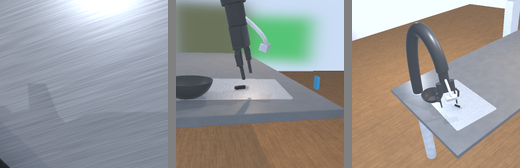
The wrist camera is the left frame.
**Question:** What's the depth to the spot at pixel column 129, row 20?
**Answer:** The camera is separated from the spot at pixel column 129, row 20 by 14 cm.

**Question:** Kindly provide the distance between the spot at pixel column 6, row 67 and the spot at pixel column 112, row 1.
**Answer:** The vector from the spot at pixel column 6, row 67 to the spot at pixel column 112, row 1 has a length of 5 cm.

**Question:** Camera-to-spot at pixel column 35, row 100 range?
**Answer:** The spot at pixel column 35, row 100 appears at a camera distance of 16 cm.

